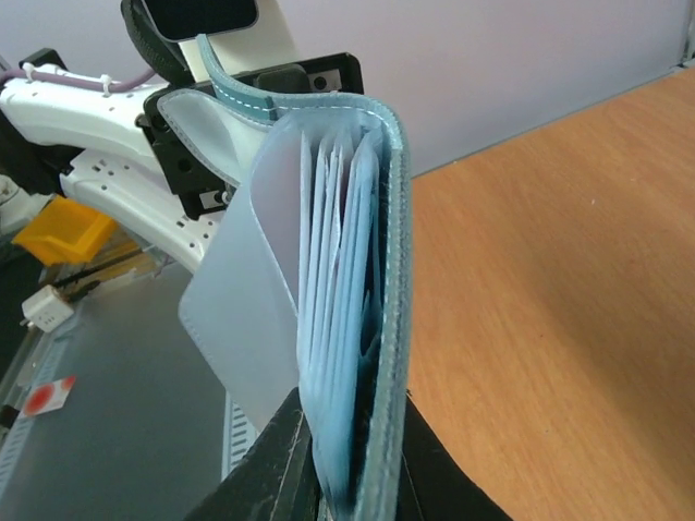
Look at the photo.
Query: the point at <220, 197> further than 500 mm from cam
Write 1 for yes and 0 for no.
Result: 0
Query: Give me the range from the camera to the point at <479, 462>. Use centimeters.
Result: Roughly 38.9 cm.
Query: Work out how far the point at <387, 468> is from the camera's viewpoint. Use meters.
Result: About 0.064 m.
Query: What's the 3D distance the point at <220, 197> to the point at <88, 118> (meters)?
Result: roughly 0.208 m
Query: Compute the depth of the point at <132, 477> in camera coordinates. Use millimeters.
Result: Approximately 507 mm.
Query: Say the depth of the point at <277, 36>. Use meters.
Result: I'd estimate 0.185 m.
